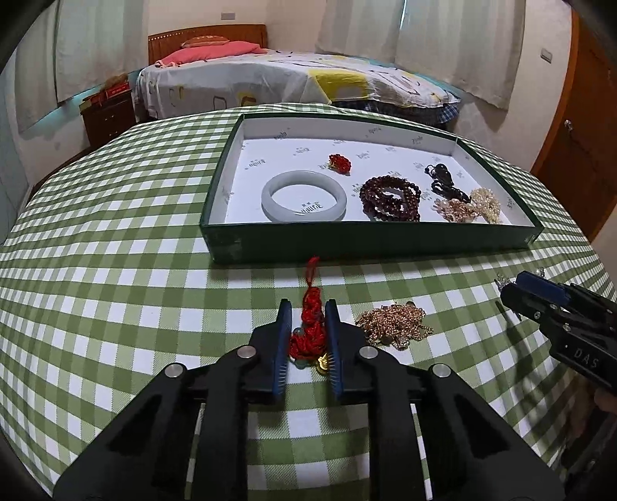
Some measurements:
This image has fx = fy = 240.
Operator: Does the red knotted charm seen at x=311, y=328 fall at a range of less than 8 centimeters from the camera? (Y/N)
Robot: N
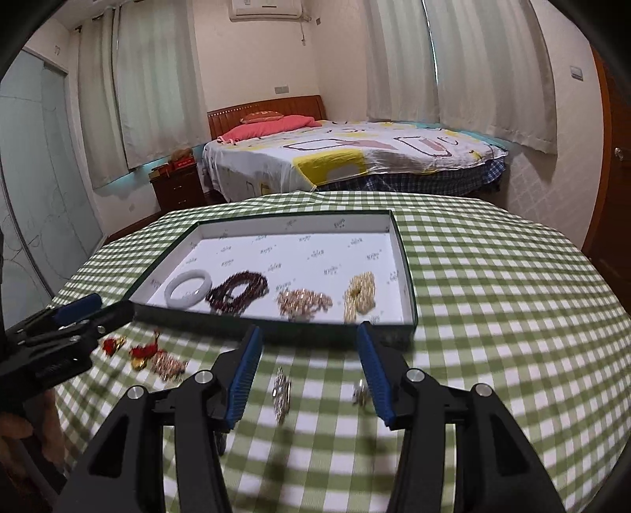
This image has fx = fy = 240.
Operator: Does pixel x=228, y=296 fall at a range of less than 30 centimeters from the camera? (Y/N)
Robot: Y
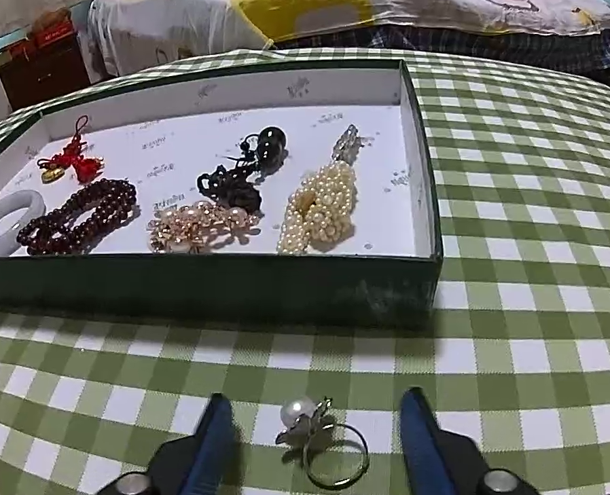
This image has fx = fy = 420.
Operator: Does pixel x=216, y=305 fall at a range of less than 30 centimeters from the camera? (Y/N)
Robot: Y
